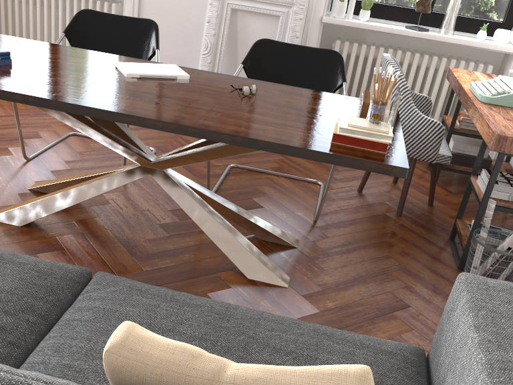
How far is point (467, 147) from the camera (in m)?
4.308
